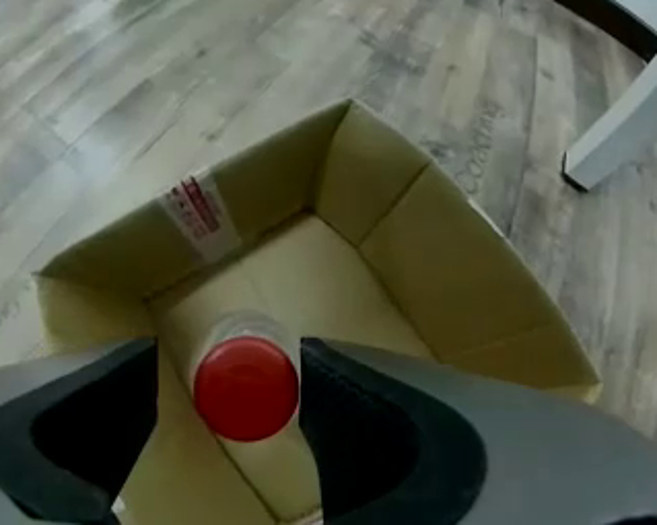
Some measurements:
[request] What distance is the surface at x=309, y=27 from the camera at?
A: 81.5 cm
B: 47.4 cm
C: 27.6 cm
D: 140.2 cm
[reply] B
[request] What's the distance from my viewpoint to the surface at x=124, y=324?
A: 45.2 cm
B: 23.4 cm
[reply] B
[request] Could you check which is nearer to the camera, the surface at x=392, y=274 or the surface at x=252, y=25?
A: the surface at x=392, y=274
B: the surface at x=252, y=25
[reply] A
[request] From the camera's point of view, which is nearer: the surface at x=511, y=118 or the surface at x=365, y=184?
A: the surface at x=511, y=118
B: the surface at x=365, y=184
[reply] B
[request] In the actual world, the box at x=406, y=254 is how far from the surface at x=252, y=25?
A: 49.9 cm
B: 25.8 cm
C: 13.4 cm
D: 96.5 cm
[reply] A
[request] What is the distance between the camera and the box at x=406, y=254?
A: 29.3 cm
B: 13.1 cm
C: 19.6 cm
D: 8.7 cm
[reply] A
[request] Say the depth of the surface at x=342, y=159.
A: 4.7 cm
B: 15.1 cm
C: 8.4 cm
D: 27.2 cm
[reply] D
